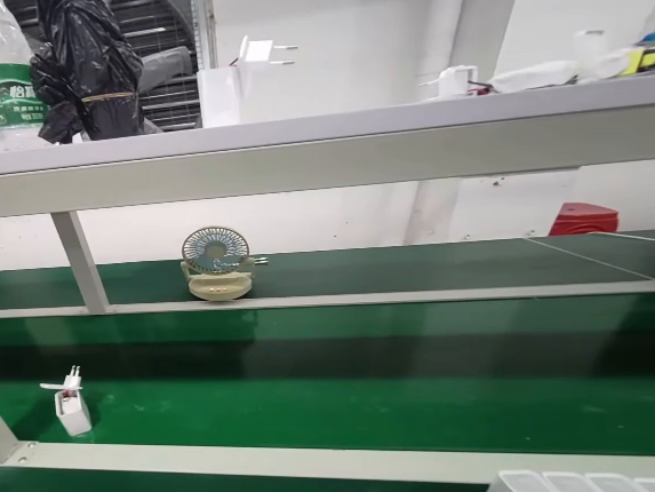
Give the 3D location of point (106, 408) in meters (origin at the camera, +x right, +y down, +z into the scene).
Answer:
(-0.301, 0.314, 0.422)

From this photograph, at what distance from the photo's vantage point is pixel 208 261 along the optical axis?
2.615 feet

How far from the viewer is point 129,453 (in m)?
0.36

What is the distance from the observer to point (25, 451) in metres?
0.32

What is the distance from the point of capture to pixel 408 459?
43.9 cm

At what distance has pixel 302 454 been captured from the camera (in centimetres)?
41.6

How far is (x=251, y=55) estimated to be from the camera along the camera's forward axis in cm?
29.1

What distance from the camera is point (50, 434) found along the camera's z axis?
0.36 meters

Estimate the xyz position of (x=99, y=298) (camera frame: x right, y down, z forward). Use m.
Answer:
(-0.491, 0.148, 0.688)

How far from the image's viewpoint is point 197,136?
226mm

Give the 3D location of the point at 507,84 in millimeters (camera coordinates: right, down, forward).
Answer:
(126, -165, 389)

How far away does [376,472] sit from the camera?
1.328 ft
